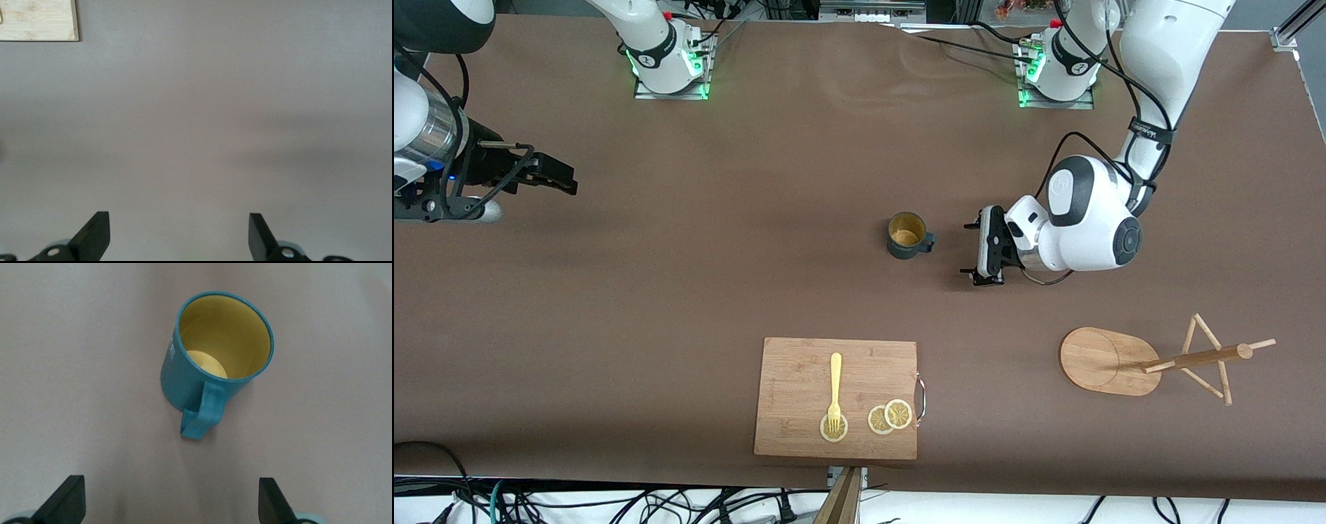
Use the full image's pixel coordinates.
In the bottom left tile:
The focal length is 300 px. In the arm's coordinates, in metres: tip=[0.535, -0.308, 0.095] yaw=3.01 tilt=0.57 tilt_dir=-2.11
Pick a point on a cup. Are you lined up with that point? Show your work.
Cup: at (214, 356)
Spot straight below the gripper: (152, 491)
Offset right in the picture: about 0.061 m
Offset up in the picture: about 0.132 m
Picture right, in the arm's axes = (cos(yaw), sin(yaw)) = (cos(3.01), sin(3.01)) = (-0.991, 0.131)
Picture up, in the arm's axes = (-sin(yaw), cos(yaw)) = (-0.131, -0.991)
Move = offset right * picture right + offset up * picture up = 0.061 * (-0.991, 0.131) + 0.132 * (-0.131, -0.991) = (-0.078, -0.123) m
Target = tip + move = (0.535, -0.308) + (-0.078, -0.123) = (0.457, -0.431) m
Length of the move = sqrt((-0.078)^2 + (-0.123)^2) = 0.146 m
Lined up (within 0.02 m)? 0.146 >= 0.02, so no
